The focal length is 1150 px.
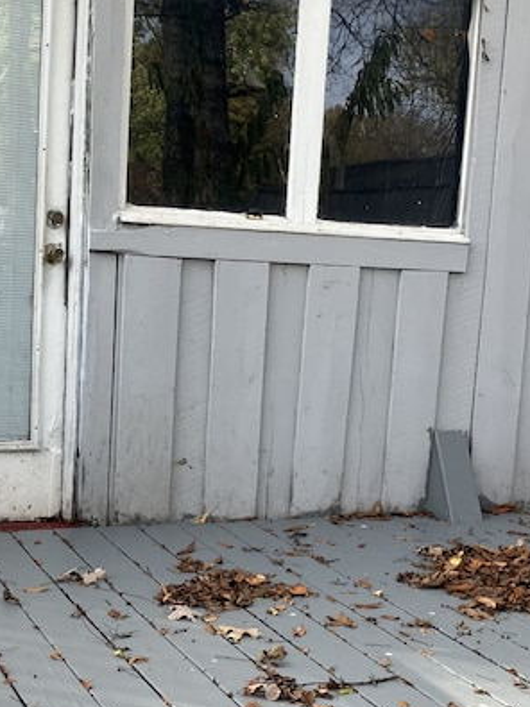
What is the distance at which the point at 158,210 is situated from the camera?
178 inches

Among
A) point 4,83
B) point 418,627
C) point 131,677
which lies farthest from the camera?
point 4,83

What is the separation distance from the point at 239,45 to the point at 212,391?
1352 millimetres

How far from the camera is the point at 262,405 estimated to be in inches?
187

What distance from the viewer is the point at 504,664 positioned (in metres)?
3.29

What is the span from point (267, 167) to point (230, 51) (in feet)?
1.52

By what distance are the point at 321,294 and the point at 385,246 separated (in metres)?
0.36

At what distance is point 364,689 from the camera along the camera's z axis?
119 inches

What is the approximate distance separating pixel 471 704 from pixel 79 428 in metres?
2.05

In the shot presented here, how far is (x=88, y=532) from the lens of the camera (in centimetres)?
440

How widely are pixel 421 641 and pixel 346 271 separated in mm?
1844

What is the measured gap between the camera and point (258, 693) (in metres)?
2.94

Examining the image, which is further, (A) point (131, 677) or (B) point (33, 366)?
(B) point (33, 366)

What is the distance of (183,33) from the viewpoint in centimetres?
456

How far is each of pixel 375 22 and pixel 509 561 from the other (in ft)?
7.43

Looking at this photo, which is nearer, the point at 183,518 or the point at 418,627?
the point at 418,627

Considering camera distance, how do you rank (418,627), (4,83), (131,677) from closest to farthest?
1. (131,677)
2. (418,627)
3. (4,83)

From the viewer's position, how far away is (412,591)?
12.9 feet

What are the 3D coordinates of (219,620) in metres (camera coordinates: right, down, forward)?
(-0.14, 0.83, 3.51)

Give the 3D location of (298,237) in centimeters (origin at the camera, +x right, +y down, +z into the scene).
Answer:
(13, -46, 471)

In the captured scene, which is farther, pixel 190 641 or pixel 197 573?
pixel 197 573

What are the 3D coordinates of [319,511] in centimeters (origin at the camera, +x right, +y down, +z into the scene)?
(24, 68, 492)

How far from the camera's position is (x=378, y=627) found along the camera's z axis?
3.55 m
